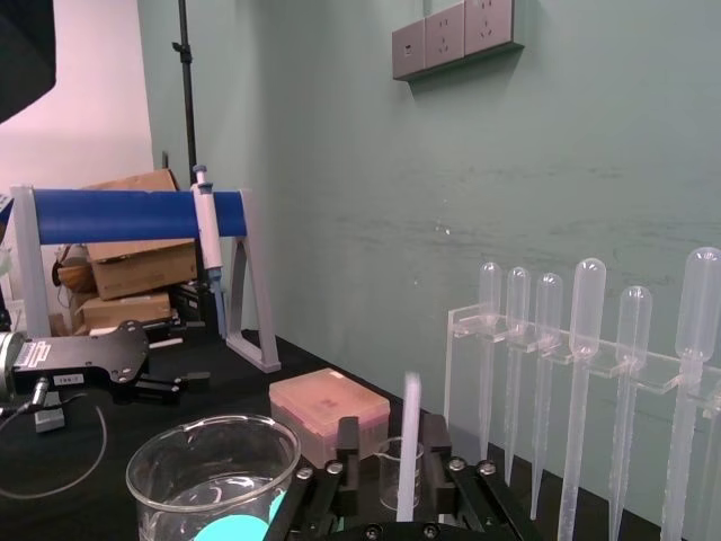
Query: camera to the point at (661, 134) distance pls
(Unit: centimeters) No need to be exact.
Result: 54
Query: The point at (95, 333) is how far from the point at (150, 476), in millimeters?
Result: 1558
